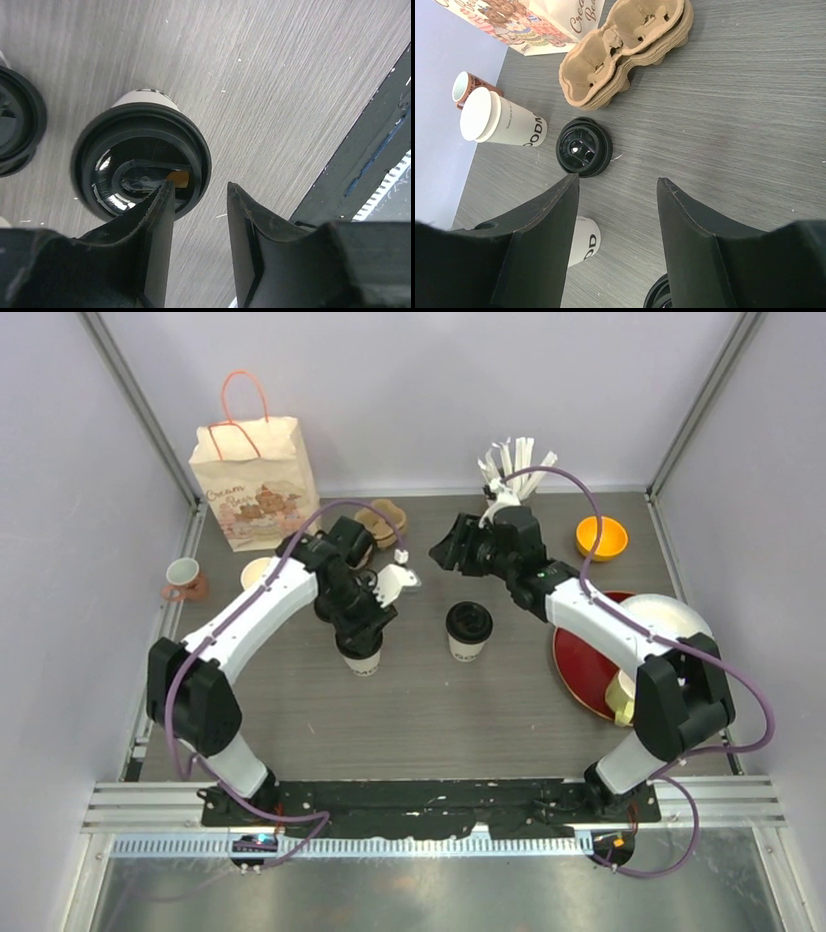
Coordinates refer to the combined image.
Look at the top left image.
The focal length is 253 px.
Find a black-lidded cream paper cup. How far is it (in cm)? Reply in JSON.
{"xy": [138, 154], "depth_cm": 15.6}
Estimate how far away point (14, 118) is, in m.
0.205
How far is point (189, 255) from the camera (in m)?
0.371
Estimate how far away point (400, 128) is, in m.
0.325
